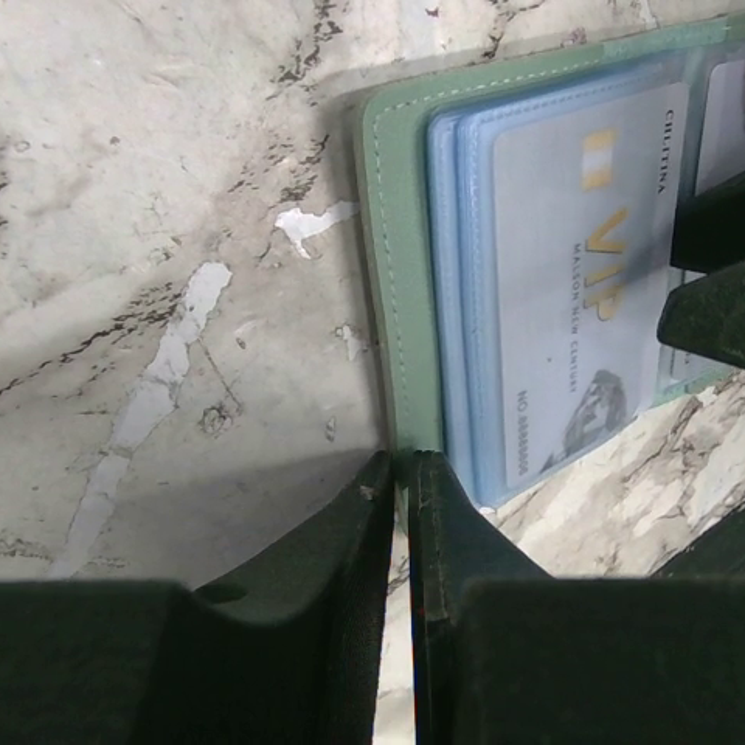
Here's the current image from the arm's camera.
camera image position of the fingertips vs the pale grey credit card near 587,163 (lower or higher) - Lower
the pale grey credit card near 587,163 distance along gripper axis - 1.6in
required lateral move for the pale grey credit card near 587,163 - Right
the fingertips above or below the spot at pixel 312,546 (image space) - Above
